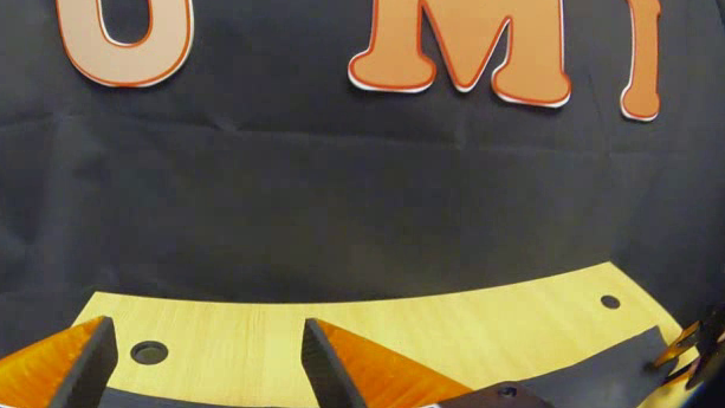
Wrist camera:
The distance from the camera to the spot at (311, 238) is 58.6 cm.
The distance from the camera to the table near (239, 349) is 52.0 cm.
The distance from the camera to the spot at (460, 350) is 56.8 cm.
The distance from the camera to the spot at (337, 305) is 66.8 cm.
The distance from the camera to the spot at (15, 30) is 33.9 cm.
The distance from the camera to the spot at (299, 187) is 53.6 cm.
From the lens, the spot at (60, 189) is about 48.7 cm away.
